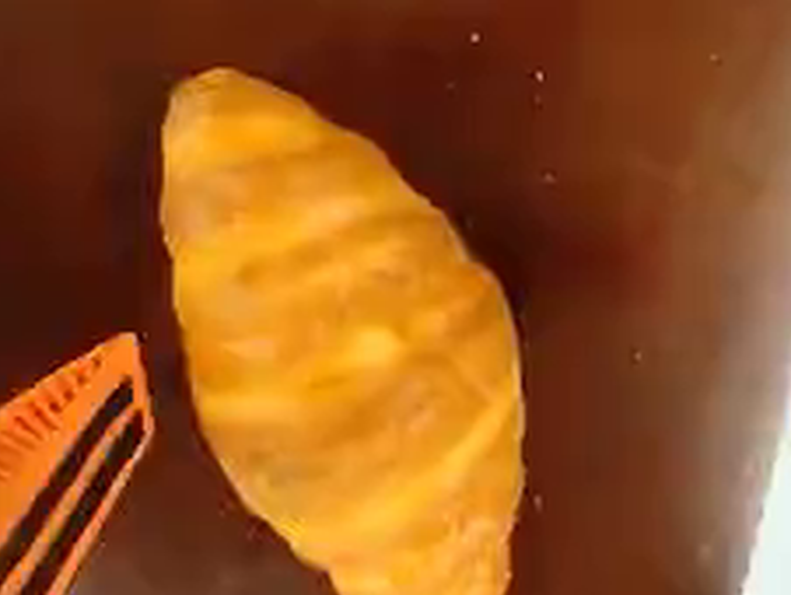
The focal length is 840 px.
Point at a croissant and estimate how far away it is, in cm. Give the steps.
Pixel: (351, 344)
Opposite edges: (193, 397), (512, 336)
Size in pixels = sqrt((512 - 193)^2 + (397 - 336)^2) = 325 px
Real size ≈ 6.6 cm
Distance from the camera = focal length * real size / size in pixels = 840 * 6.6 / 325 = 17.1 cm
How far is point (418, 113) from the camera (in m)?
0.197
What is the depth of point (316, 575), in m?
0.213
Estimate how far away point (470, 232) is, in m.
0.204
